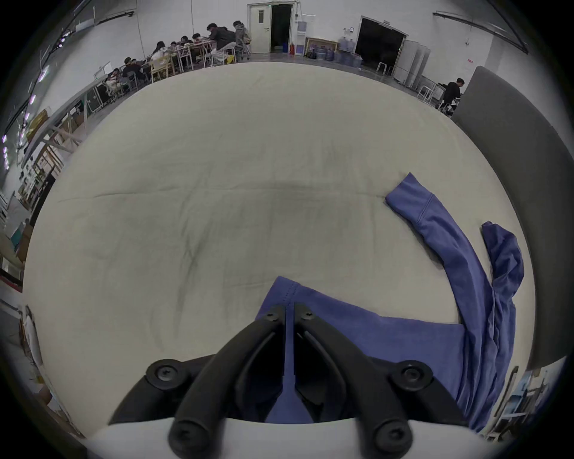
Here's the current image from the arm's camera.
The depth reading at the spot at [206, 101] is 37.4 cm.
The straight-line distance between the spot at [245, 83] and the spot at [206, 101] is 14.4 cm.
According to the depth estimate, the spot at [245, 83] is 40.5 cm from the camera.
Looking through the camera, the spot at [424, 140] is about 40.1 cm away.
